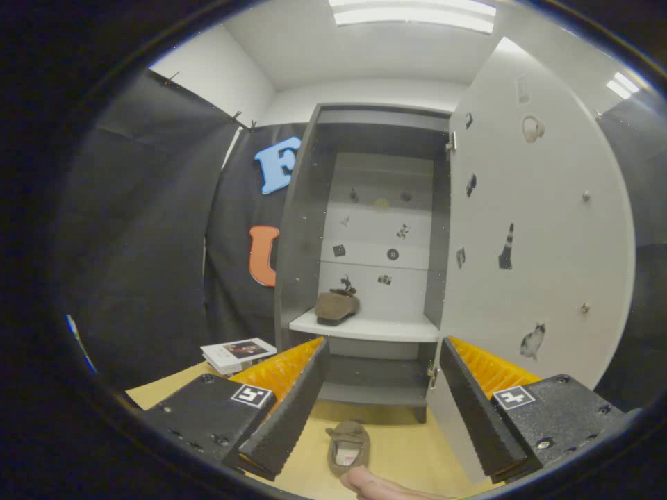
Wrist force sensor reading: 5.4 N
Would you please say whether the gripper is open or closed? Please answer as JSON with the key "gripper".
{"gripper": "open"}
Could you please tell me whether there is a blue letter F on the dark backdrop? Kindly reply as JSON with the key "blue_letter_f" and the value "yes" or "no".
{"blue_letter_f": "yes"}
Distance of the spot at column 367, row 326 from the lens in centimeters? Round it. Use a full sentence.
The picture puts the spot at column 367, row 326 at a depth of 51 centimetres.
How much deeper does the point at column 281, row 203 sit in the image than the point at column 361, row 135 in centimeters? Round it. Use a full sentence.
The point at column 281, row 203 sits deeper in the scene than the point at column 361, row 135, by 48 centimetres.
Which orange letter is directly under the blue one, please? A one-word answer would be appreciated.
U
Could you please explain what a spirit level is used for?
A spirit level is used to check whether a surface is perfectly horizontal or vertical.
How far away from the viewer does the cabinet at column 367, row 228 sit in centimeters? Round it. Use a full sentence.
In this image, the depth of the cabinet at column 367, row 228 is roughly 72 centimetres.
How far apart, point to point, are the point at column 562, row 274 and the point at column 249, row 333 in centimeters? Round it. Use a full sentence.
The straight-line distance between the point at column 562, row 274 and the point at column 249, row 333 is 114 centimetres.
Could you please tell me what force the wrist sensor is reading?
5.4 N
